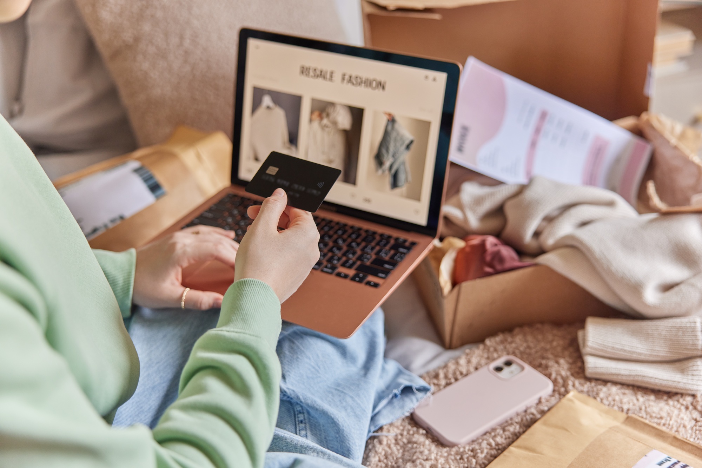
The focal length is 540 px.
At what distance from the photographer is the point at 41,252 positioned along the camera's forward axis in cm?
36

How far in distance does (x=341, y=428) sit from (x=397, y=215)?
0.32 meters

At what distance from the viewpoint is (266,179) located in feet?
1.80

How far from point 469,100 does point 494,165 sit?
13cm

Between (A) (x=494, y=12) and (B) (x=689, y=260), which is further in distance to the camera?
(A) (x=494, y=12)

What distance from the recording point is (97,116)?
46.0 inches

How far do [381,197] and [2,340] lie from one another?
21.4 inches

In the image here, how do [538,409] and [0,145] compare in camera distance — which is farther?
[538,409]

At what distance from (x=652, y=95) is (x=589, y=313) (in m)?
0.50

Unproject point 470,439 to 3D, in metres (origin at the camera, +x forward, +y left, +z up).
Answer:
(0.59, -0.13, -0.23)

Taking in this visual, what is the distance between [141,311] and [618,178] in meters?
0.84

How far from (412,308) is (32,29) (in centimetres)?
92

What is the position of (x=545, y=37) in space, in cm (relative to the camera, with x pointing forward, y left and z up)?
(102, -37, 38)

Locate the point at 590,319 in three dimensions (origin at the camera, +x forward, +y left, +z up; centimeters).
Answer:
(70, -31, -11)

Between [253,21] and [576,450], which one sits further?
[253,21]

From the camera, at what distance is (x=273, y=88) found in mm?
800

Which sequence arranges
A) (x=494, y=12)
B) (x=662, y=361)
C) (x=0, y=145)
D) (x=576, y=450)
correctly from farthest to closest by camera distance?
(x=494, y=12)
(x=662, y=361)
(x=576, y=450)
(x=0, y=145)

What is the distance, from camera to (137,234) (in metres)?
0.84

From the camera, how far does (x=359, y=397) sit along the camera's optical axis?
0.59m

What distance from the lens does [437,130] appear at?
0.71m

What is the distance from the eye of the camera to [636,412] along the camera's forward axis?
601 millimetres

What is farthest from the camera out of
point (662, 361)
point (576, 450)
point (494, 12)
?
point (494, 12)

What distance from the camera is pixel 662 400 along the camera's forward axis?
62 cm
